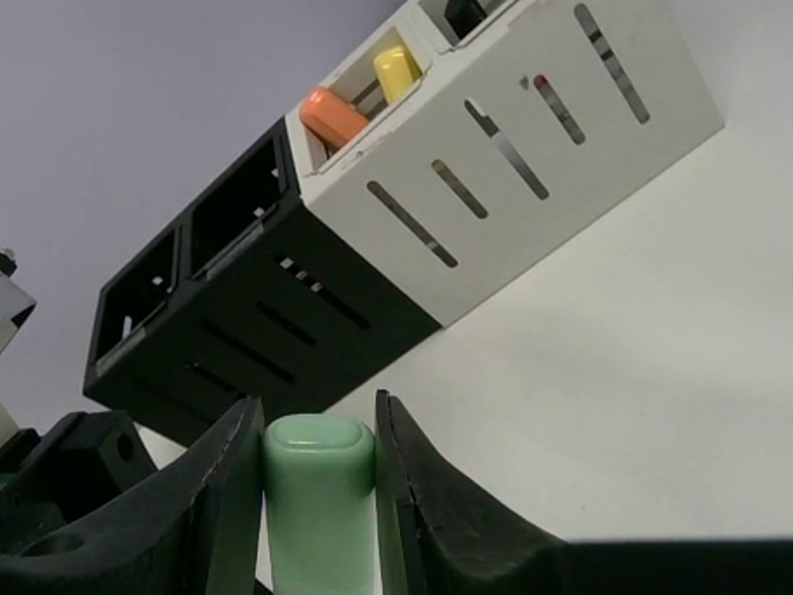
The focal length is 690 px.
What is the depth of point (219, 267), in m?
0.378
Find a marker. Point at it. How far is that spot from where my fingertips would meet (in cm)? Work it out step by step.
Where the fingertips would meet: pixel (320, 417), depth ≈ 14.9 cm
Marker: pixel (327, 115), depth ≈ 39.6 cm
Ahead = object depth - fingertip depth = 39.6 - 14.9 = 24.7 cm
Right of the fingertips ≈ -0.4 cm
Down from the fingertips ≈ -14.2 cm
Total distance = sqrt(ahead^2 + right^2 + down^2) = sqrt(24.7^2 + (-0.4)^2 + (-14.2)^2) = 28.5 cm
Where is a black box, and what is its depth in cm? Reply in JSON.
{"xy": [246, 301], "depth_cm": 39.1}
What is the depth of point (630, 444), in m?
0.306
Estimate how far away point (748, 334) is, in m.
0.295
